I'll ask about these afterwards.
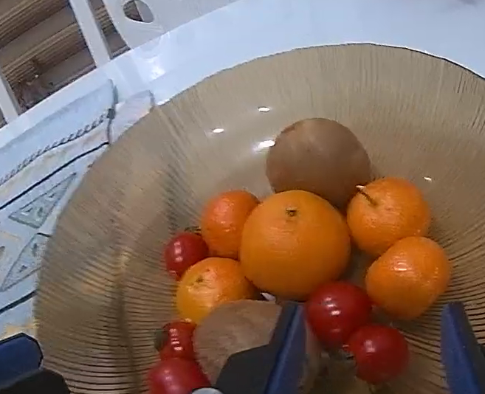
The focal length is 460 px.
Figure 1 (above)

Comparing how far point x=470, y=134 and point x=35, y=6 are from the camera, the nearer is point x=470, y=134.
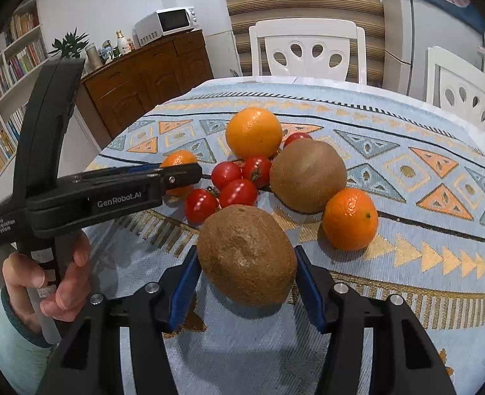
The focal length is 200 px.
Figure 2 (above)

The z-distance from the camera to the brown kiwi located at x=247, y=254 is 3.6in.
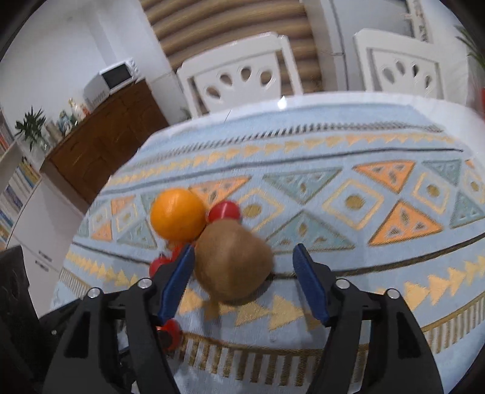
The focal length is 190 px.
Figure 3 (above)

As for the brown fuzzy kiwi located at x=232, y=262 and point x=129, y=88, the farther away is point x=129, y=88.
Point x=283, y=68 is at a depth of 49.7in.
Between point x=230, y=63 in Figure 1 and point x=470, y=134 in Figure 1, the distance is 12.0in.
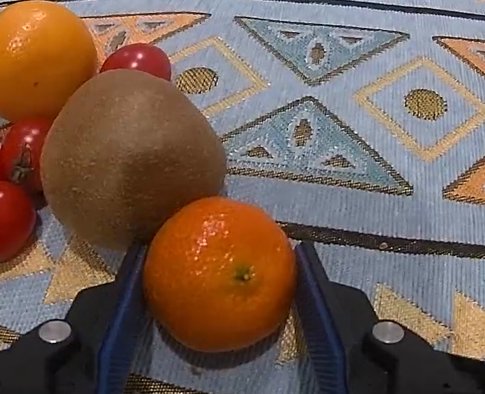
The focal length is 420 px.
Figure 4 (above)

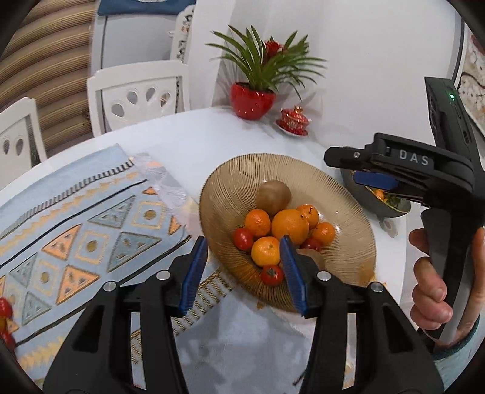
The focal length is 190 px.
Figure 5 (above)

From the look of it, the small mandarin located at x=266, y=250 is 9.2in from the camera.
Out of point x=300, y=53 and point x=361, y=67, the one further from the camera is point x=300, y=53.
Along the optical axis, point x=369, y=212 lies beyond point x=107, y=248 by 8.6in.
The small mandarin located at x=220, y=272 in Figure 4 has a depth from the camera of 4.0in.
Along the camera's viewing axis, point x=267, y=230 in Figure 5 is 10.4in out.
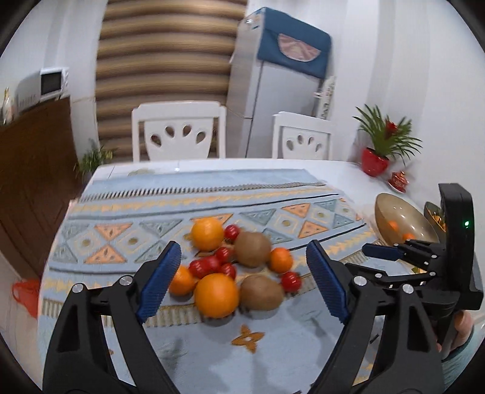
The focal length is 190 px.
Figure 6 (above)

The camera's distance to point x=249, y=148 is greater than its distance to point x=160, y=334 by 43.9in.
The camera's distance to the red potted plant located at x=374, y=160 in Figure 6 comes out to 27.8in.
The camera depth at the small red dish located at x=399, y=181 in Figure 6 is 25.1in.
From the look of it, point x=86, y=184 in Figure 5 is 9.7in from the camera.
